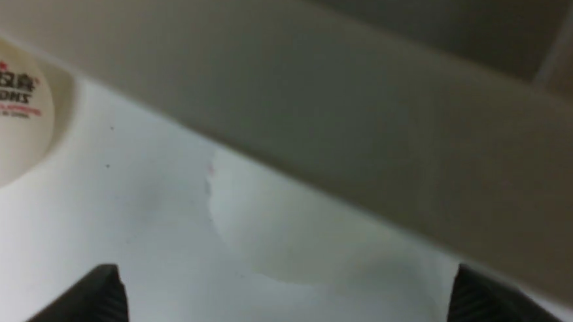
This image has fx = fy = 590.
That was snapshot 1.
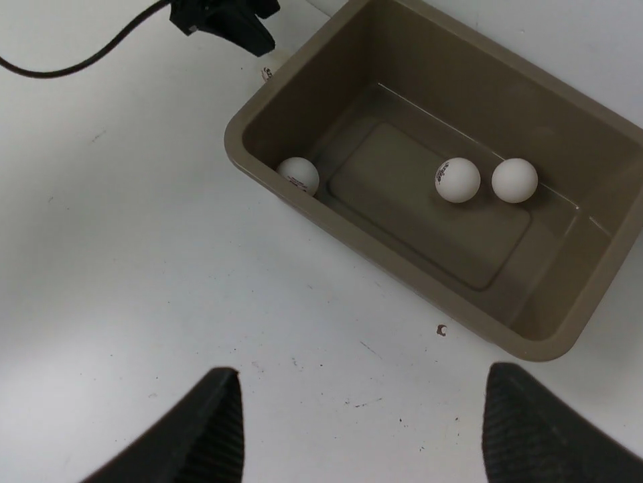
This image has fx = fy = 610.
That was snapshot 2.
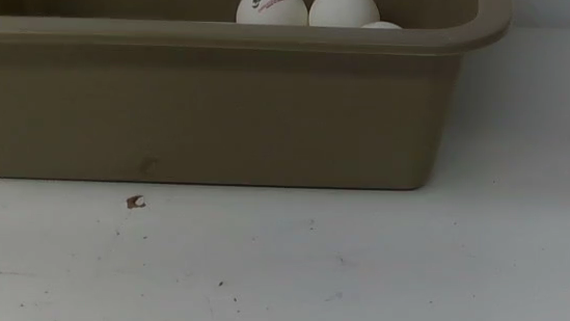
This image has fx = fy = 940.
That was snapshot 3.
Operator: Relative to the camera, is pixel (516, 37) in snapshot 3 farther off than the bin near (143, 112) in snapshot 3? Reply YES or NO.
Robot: YES
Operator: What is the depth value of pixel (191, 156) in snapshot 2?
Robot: Somewhere near 57.8 cm.
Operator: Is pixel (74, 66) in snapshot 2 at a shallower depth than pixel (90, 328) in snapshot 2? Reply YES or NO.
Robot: NO
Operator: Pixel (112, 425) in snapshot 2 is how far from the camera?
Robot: Close to 47.1 cm.
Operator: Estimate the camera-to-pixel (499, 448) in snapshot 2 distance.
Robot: Depth: 10.6 cm.
